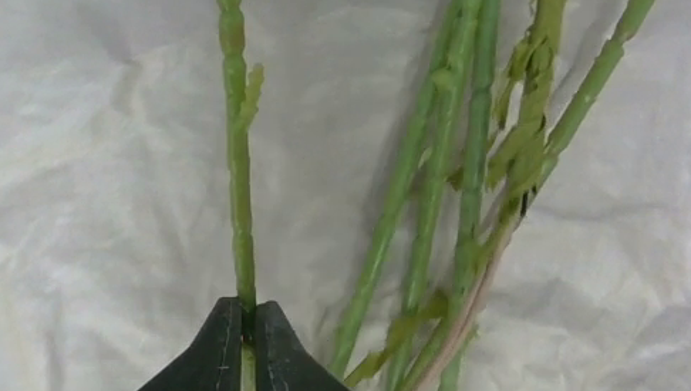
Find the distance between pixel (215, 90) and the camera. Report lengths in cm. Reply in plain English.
Seen from the camera, pixel (215, 90) lies at a depth of 14.7 cm.
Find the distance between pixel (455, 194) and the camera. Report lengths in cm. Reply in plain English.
Seen from the camera, pixel (455, 194) lies at a depth of 15.8 cm.
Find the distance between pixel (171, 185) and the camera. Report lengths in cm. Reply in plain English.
Seen from the camera, pixel (171, 185) lies at a depth of 15.1 cm.
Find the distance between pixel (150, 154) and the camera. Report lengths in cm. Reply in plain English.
Seen from the camera, pixel (150, 154) lies at a depth of 14.8 cm.
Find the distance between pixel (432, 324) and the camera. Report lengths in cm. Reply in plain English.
Seen from the camera, pixel (432, 324) lies at a depth of 16.4 cm.
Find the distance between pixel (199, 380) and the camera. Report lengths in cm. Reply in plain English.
Seen from the camera, pixel (199, 380) lies at a depth of 8.7 cm.
